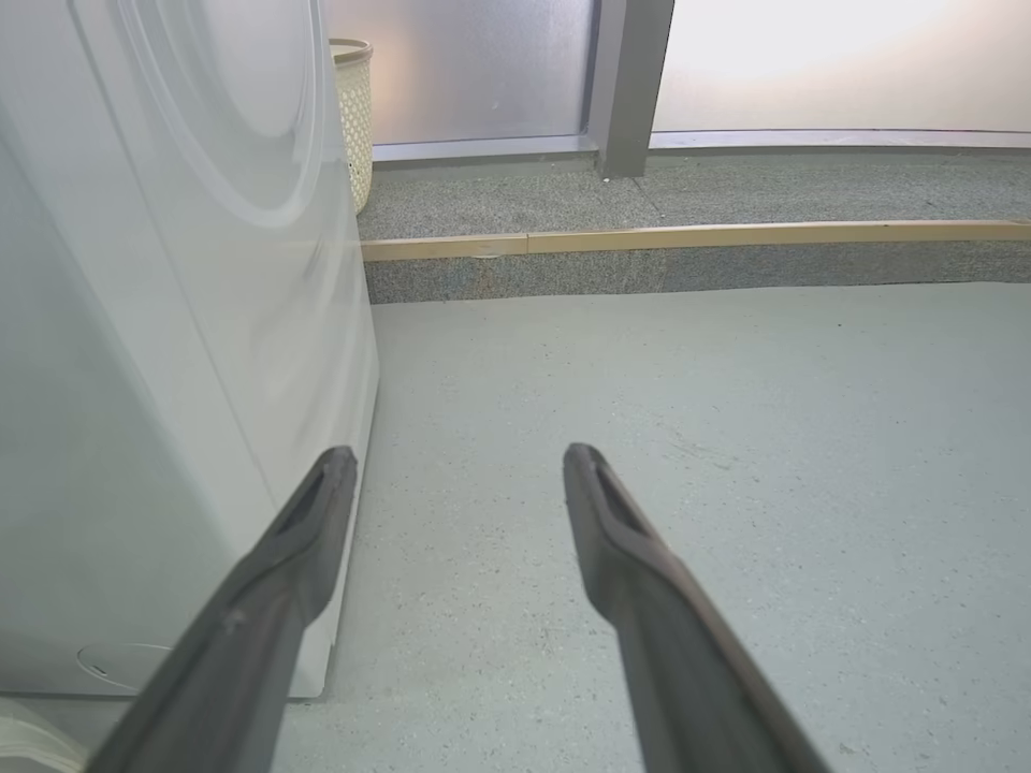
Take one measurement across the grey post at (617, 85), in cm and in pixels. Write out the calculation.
True span ≈ 12.3 cm
Edges: (591, 82), (657, 90)
Apparent span = √((657 − 591)² + (90 − 82)²) = 66 px
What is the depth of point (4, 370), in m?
0.20
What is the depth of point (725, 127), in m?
1.05
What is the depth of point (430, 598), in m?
0.52
